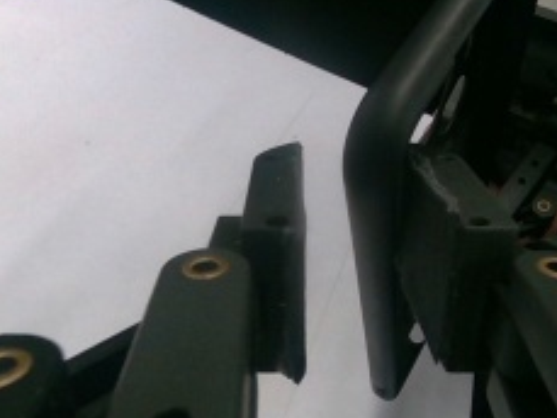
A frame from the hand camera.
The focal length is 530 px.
Measured from the camera, the case located at 387,188 is 10.5 cm away.
From the lens, the point at 276,100 is about 52.1 cm away.
The distance from the point at 69,317 to the case located at 387,188 is 24.8 cm.
The depth of the point at 69,317 is 30.1 cm.
Along the camera's viewing axis, the point at 229,151 is 44.5 cm out.
Seen from the camera, of the point at 113,74 and the point at 458,392 the further one is the point at 113,74.
As far as I can tell, the point at 152,156 is 41.6 cm from the camera.
The range from the camera to the point at 169,98 is 47.6 cm.
